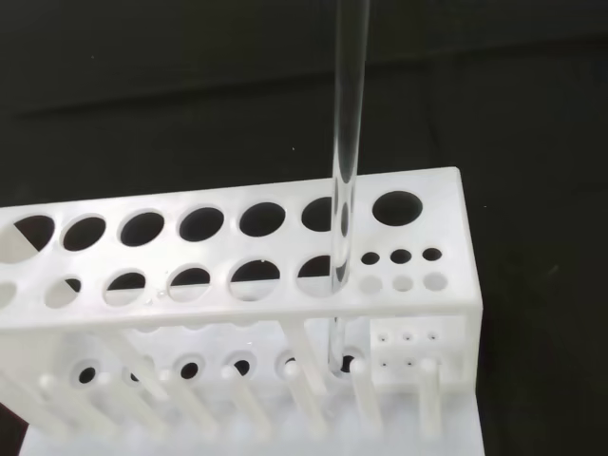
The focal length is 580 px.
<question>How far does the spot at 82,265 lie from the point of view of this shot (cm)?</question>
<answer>26.0 cm</answer>
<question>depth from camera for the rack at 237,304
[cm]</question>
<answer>23.1 cm</answer>
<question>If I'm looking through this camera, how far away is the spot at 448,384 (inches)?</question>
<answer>10.7 in</answer>
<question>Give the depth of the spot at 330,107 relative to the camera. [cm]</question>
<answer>43.6 cm</answer>
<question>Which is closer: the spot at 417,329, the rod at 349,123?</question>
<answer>The rod at 349,123</answer>
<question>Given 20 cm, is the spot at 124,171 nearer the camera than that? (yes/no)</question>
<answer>No</answer>
